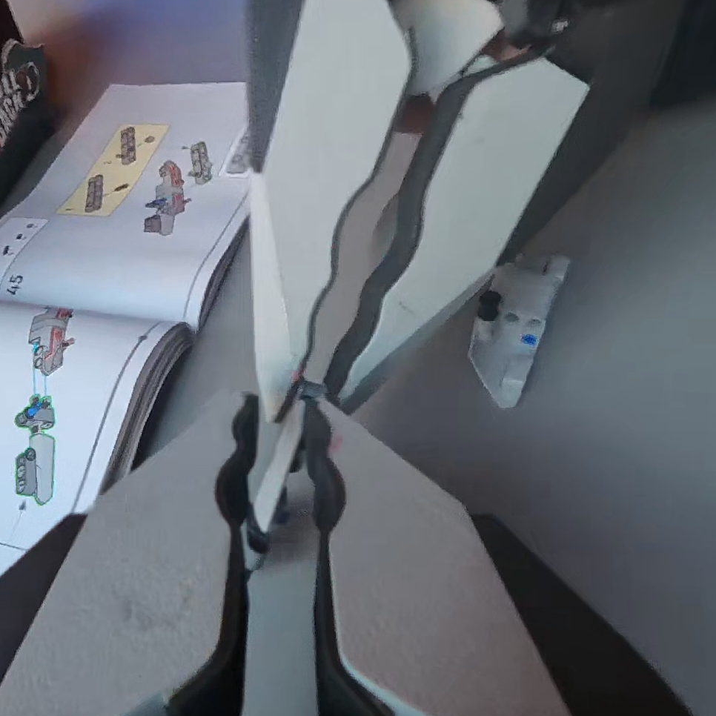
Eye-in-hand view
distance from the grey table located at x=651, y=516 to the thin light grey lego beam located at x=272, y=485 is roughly 117mm
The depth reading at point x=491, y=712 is 63mm.
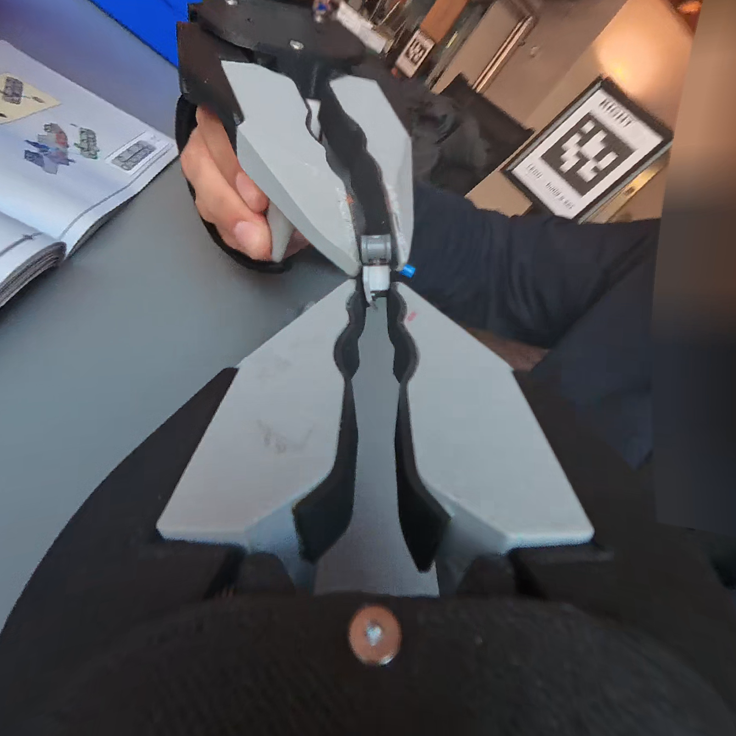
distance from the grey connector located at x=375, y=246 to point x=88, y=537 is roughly 94mm
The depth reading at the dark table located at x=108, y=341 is 187mm.
